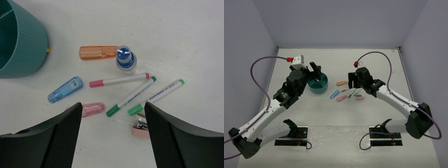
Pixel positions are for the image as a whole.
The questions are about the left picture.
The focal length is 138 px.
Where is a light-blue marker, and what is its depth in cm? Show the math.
Location: (65, 90)
Endpoints: (48, 100), (81, 80)
Span in the image = √((81 − 48)² + (100 − 80)²) = 39 px
Actual span ≈ 8.6 cm
Depth = focal length × actual span ÷ span in the image = 138 × 8.6 ÷ 39 = 30.4 cm
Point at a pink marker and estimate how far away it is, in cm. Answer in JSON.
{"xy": [91, 109], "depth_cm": 28.2}
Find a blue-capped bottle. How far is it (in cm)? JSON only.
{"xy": [125, 59], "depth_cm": 16.1}
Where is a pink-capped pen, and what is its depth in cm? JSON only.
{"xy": [119, 79], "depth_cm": 27.9}
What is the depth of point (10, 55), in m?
0.273
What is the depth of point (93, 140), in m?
0.294
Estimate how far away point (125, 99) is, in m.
0.275
